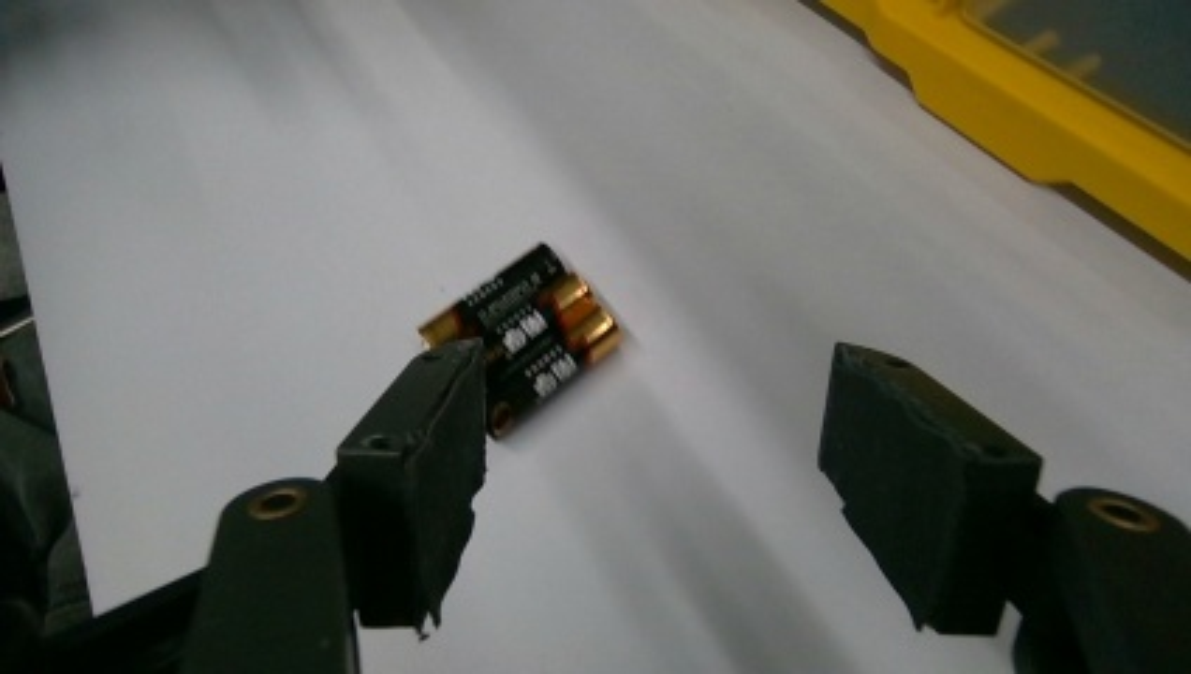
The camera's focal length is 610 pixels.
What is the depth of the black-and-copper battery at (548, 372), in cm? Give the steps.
True span ≈ 1.7 cm
Opposite edges: (528, 346), (560, 388)
Span in the image = sqrt((560 - 528)^2 + (388 - 346)^2) = 53 px
Distance = focal length * true span / span in the image = 610 * 1.7 / 53 = 19.6 cm
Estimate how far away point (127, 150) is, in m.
0.267
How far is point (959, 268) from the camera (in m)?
0.185
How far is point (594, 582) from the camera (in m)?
0.160
